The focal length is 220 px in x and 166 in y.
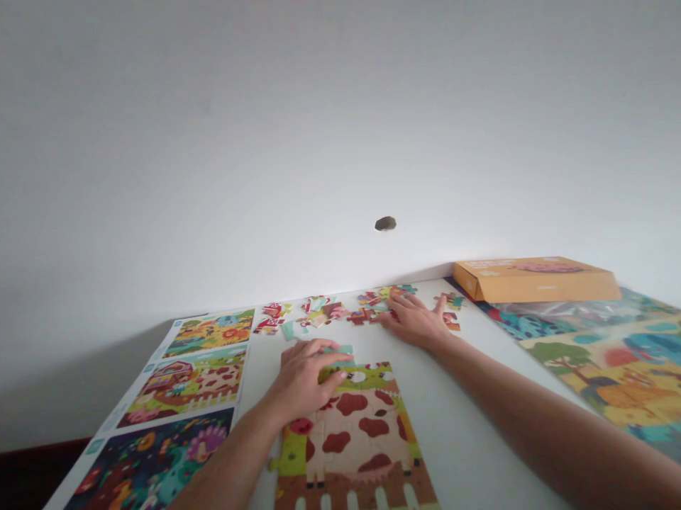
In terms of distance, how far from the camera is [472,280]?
44.1 cm

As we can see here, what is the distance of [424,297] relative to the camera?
48.5cm

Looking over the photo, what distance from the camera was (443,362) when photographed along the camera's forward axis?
1.026 ft

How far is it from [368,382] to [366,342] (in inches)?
2.99

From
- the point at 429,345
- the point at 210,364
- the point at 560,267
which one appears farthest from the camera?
the point at 560,267

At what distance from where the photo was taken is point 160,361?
0.39 meters

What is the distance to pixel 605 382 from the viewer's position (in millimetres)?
288

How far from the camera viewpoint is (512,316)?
405mm

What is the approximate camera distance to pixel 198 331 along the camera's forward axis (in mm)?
458

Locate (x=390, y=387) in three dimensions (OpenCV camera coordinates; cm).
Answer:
(6.9, 24.4, 31.0)

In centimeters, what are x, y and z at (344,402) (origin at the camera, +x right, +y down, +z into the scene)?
(0.5, 25.9, 29.8)

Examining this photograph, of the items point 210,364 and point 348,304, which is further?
point 348,304

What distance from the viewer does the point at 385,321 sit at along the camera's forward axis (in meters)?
0.41

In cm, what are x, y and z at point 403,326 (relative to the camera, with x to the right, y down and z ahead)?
(10.6, 15.9, 37.5)

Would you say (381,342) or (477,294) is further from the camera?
(477,294)

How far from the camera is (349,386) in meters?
0.32

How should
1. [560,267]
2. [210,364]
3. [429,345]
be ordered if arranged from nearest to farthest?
[429,345] → [210,364] → [560,267]

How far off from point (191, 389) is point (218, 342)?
0.322 ft

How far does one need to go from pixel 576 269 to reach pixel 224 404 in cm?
65.5

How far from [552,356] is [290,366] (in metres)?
0.38

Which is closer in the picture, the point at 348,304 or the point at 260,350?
the point at 260,350

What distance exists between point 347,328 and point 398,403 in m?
0.16

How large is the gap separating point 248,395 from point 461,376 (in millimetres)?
292
